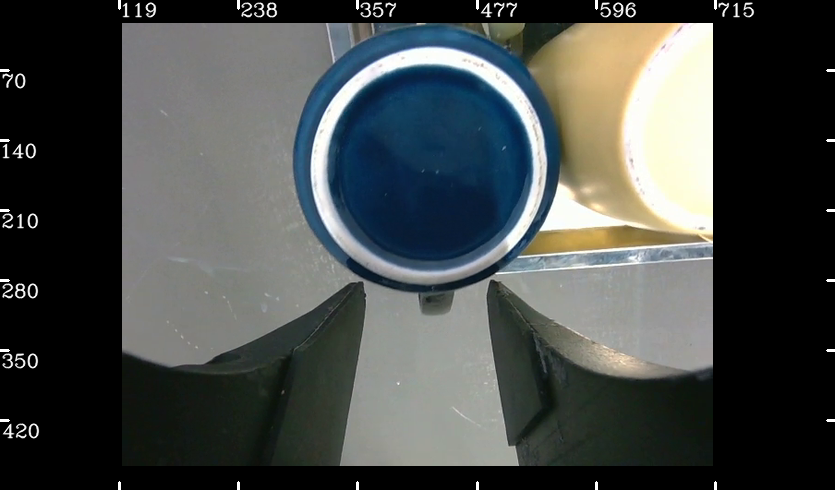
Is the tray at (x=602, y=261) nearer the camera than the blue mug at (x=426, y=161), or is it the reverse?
The blue mug.
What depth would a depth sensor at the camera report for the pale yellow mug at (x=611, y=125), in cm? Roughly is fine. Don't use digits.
Nine centimetres.
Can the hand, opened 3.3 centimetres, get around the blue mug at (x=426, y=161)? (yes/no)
No.
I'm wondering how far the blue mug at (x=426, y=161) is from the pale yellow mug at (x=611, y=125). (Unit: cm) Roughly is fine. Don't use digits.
Five centimetres.
